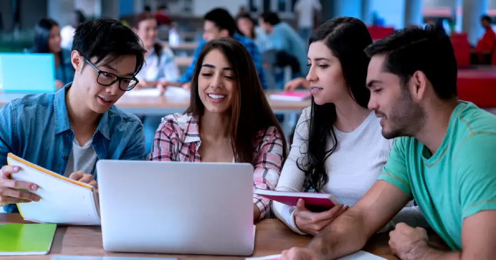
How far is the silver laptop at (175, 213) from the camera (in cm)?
230.3
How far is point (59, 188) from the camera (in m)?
2.46
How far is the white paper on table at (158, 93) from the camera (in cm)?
520.4
